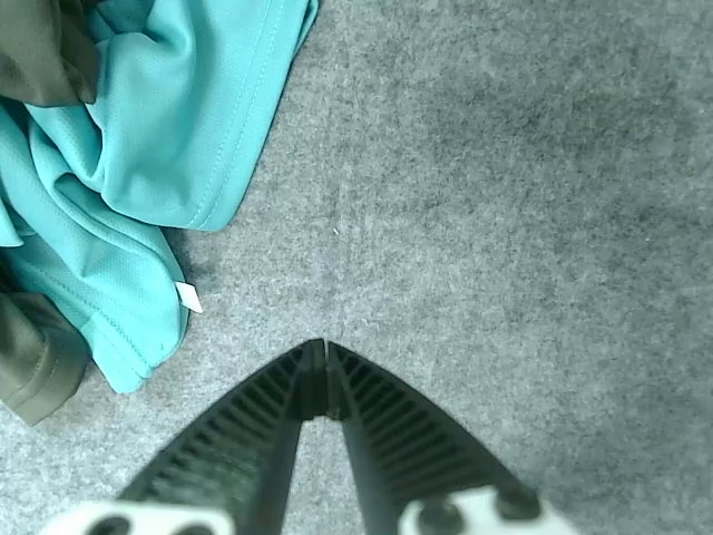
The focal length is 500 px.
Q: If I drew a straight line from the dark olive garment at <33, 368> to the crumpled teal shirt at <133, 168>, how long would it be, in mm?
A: 99 millimeters
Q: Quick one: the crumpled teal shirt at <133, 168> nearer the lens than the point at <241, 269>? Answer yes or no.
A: yes
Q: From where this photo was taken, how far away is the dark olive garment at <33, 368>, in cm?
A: 21.6 centimeters
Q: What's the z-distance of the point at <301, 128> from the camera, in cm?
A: 21.6 centimeters
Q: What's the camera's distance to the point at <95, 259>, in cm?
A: 21.4 centimeters
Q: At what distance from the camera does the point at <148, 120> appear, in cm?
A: 18.9 centimeters
